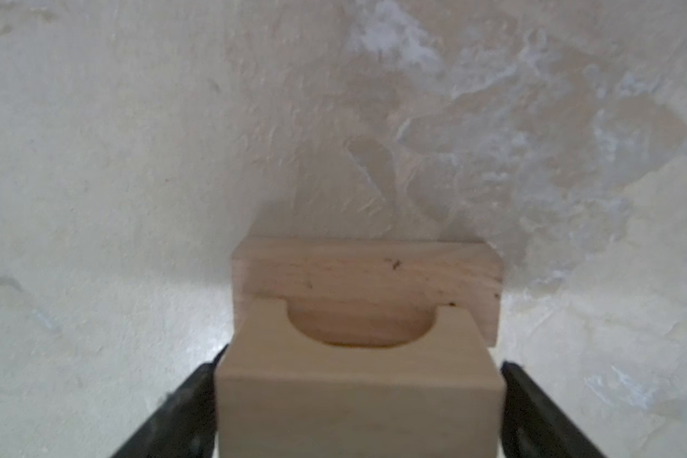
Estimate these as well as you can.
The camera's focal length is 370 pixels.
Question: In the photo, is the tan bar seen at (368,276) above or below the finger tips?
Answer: Above

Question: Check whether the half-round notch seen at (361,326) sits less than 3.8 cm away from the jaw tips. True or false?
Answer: True

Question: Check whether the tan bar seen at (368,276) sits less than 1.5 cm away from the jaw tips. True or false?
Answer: False

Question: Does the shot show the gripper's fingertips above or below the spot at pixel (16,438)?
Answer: Above

